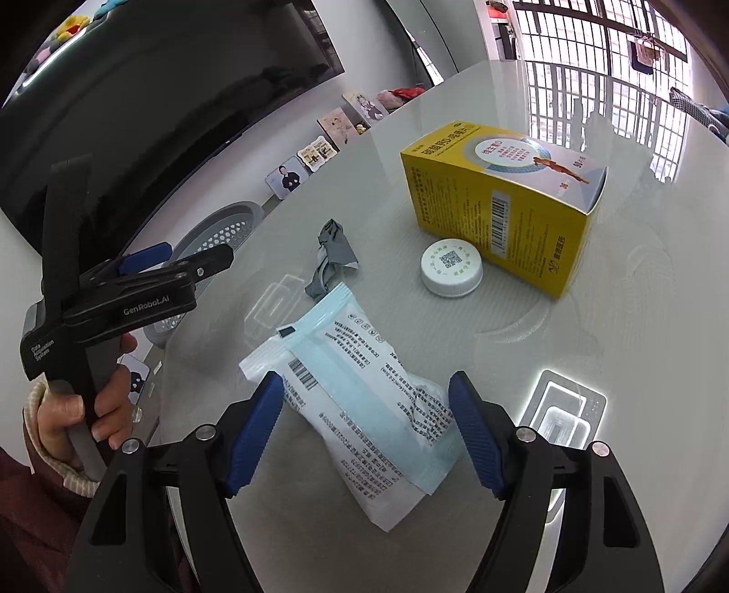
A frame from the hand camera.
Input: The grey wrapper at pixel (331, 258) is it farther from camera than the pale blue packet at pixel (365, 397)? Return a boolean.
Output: True
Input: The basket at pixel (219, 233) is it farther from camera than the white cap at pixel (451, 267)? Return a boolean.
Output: True
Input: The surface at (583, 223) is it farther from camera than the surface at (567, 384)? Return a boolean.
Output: False
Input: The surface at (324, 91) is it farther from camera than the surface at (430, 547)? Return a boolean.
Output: True
